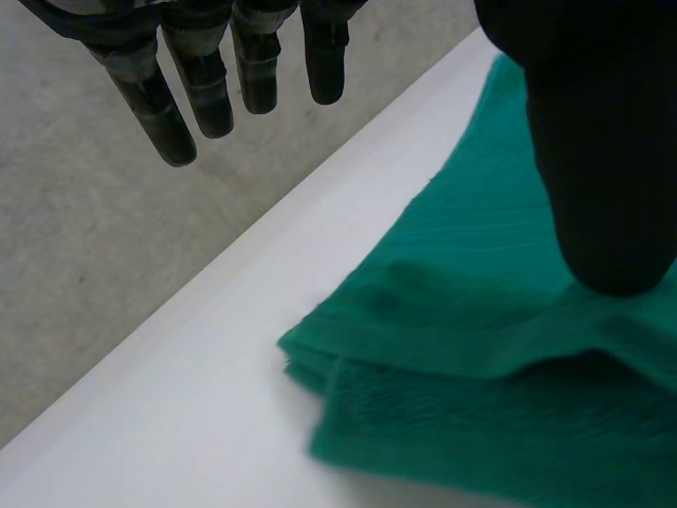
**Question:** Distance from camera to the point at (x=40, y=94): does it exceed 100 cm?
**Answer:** no

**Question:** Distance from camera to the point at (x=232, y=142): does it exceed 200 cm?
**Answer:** no

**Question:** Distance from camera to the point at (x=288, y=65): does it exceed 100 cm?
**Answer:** no

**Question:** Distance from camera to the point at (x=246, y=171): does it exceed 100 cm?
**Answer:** no

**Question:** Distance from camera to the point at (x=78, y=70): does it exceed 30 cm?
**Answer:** yes

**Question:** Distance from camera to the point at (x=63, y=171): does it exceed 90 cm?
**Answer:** no

